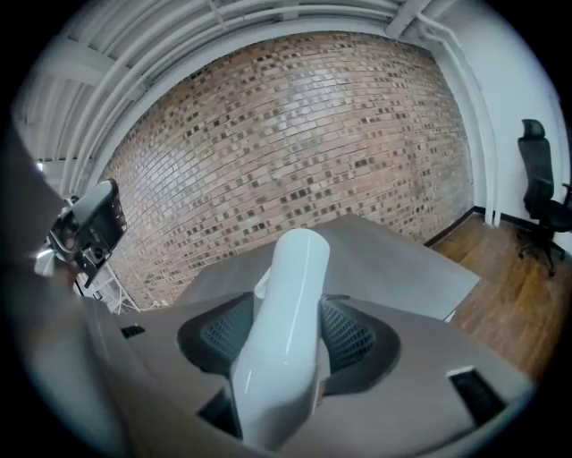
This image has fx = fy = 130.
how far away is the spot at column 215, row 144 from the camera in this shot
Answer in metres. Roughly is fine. roughly 0.83 m
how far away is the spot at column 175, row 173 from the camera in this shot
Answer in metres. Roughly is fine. roughly 0.88 m
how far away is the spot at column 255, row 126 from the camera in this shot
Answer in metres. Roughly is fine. roughly 0.80 m
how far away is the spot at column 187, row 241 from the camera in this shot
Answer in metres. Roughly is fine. roughly 1.05 m
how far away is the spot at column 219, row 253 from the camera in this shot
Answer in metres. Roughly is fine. roughly 1.07 m
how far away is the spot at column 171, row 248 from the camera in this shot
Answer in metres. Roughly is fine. roughly 1.07 m
